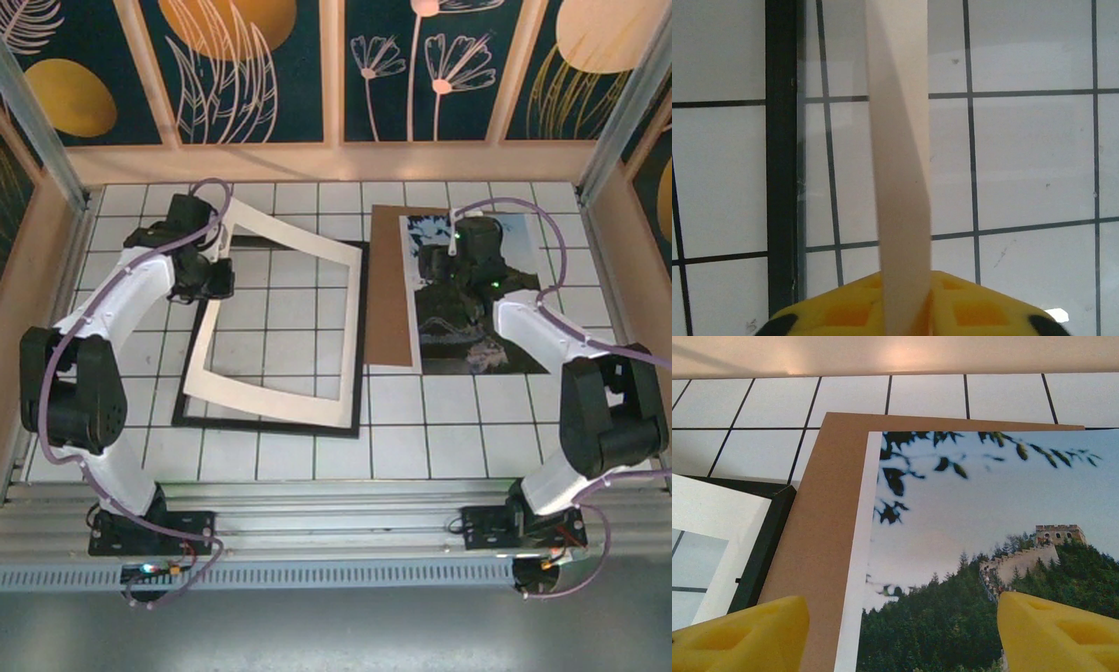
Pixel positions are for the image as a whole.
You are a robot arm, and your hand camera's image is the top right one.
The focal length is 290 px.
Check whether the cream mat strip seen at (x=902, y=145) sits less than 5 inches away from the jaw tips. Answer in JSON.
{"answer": true}
